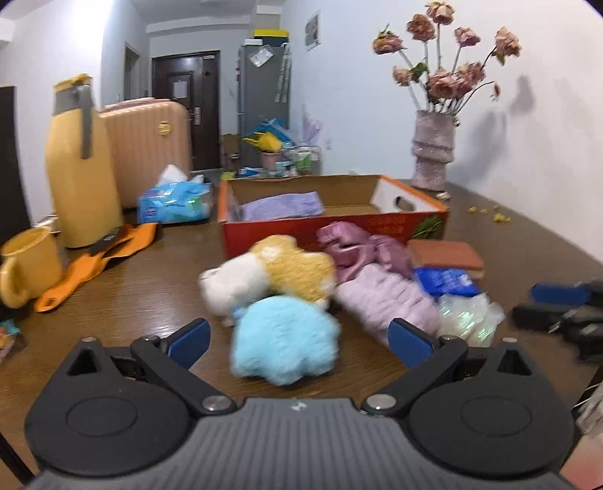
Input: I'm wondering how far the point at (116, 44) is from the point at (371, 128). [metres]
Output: 2.962 m.
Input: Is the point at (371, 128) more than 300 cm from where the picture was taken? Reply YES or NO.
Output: NO.
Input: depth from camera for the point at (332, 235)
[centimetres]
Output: 31.6 cm.
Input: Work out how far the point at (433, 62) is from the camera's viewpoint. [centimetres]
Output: 84.3 cm.
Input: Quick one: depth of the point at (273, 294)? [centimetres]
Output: 29.1 cm.
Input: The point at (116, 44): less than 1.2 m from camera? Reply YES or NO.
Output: NO.
